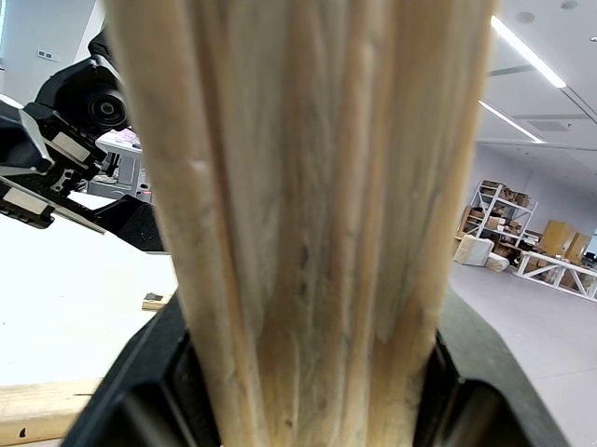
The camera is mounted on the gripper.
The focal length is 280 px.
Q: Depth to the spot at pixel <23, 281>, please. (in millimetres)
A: Close to 340 mm.
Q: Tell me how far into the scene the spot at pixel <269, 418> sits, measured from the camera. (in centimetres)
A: 7 cm or so.
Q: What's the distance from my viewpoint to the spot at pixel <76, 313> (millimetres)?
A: Estimated at 317 mm.
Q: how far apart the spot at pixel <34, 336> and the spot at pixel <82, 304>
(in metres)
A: My estimate is 0.07 m.
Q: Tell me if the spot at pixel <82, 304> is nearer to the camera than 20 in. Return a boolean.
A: true
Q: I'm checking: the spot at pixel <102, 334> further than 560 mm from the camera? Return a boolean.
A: false
